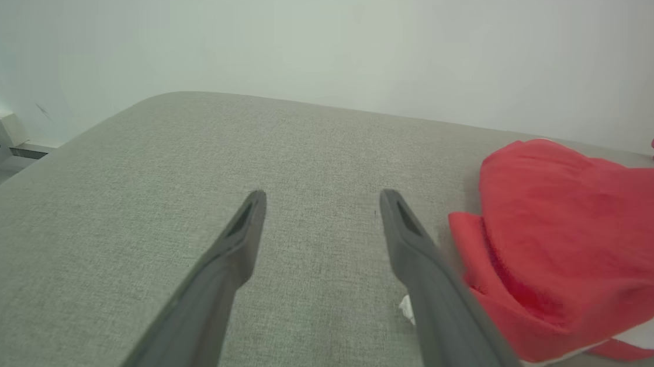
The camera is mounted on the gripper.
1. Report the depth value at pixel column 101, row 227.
Close to 21.4 cm.
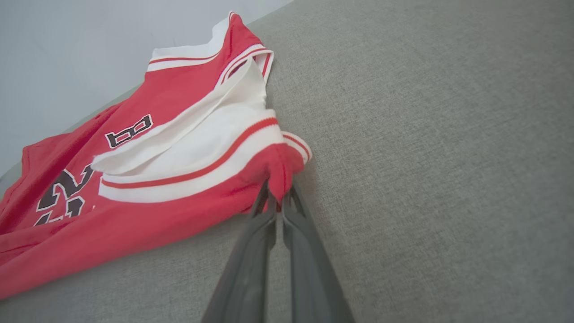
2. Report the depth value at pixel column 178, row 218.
Close to 14.6 cm.
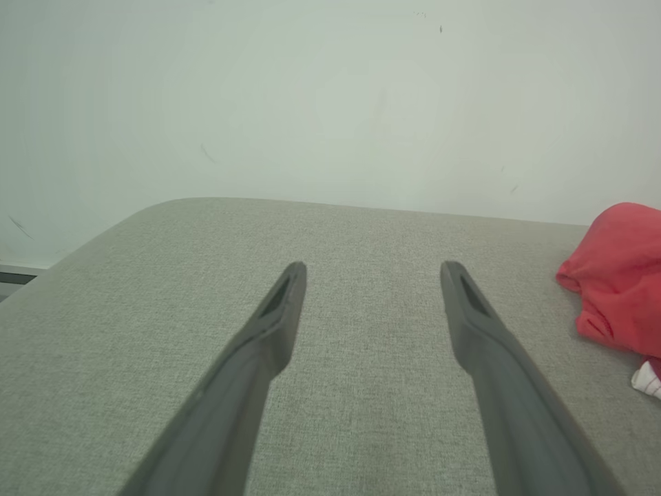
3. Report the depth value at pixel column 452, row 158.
Close to 59.7 cm.
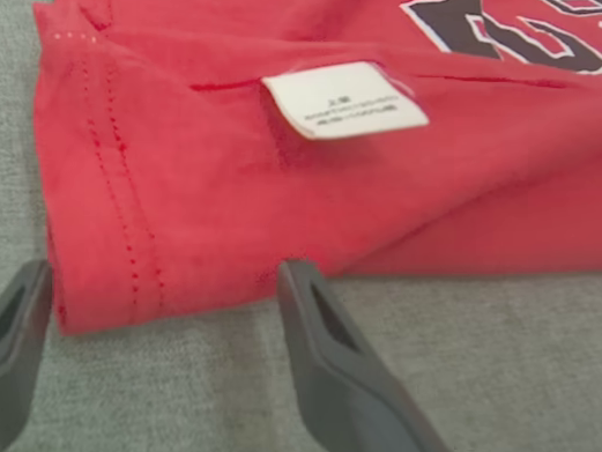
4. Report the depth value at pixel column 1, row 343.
Close to 7.7 cm.
